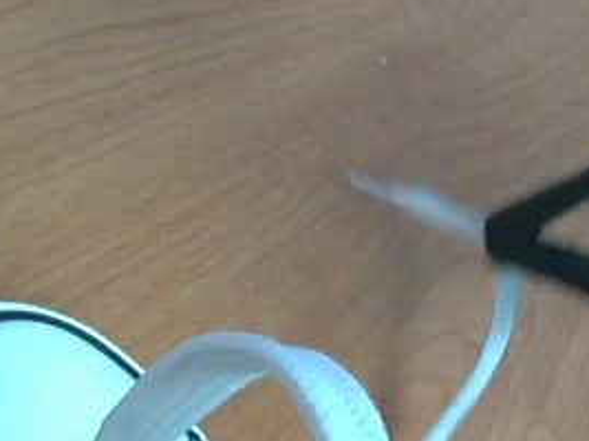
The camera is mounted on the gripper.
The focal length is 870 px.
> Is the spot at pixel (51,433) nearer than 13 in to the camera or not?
Yes
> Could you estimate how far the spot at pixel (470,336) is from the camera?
13.6 in
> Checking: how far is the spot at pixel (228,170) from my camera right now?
12.6 in
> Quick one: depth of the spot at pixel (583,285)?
10.4 in
